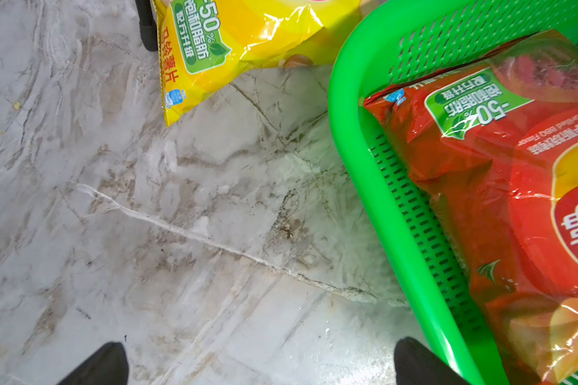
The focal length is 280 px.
Q1. which direction does the red bag at (x=532, y=196) need to be dragged to reach the yellow bag at (x=255, y=17), right or left?
A1. Left

Q2. Can you tell me whether moving the gripper 10 cm forward would bring its fingertips beyond the red bag at (x=532, y=196)?
A2. Yes

Q3. In the image, is the red bag at (x=532, y=196) down or up with respect to the yellow bag at (x=255, y=17)?
A3. Down

